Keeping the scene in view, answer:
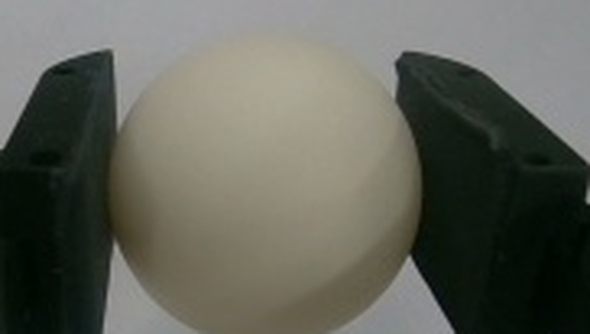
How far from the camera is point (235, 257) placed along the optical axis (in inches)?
3.62

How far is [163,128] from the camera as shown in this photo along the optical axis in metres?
0.10

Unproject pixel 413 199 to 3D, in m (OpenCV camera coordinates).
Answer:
(0.017, 0.005, 0.104)

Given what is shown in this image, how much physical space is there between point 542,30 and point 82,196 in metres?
0.19

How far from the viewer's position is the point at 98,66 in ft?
0.35

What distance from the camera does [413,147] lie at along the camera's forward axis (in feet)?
0.35

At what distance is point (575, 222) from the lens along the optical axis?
0.283ft

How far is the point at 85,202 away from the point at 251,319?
0.090 ft

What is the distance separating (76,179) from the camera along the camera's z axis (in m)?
0.08

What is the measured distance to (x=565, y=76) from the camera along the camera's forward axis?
22.7cm

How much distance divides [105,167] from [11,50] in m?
0.11

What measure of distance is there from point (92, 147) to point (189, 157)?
0.01 m

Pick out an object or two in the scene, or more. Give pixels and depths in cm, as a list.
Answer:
- cream-white ball [264,209]: 9.2 cm

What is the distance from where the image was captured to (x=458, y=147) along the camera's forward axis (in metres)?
0.10

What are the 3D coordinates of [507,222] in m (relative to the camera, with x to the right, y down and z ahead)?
(0.024, 0.006, 0.085)
